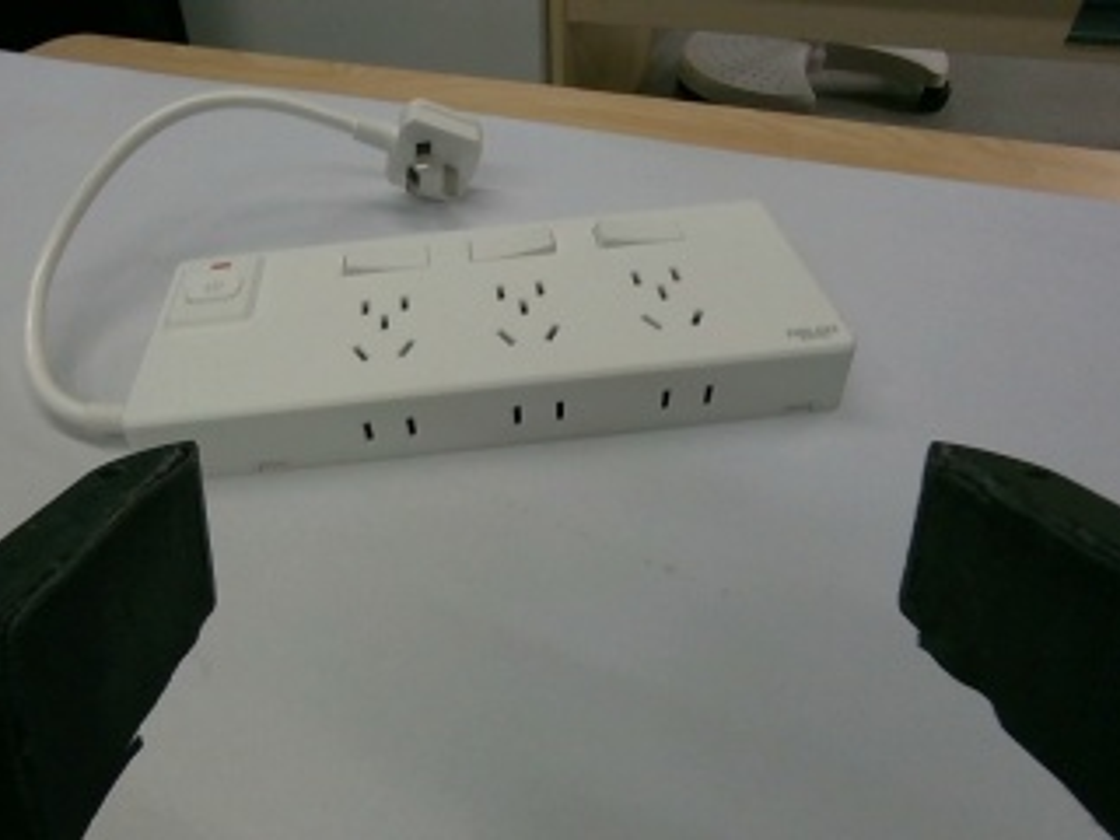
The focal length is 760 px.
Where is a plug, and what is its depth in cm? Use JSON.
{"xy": [439, 145], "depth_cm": 31.9}
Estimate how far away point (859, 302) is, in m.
0.267
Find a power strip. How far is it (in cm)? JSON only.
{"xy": [386, 348], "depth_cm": 23.0}
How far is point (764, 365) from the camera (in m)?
0.218
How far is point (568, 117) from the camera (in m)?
0.448
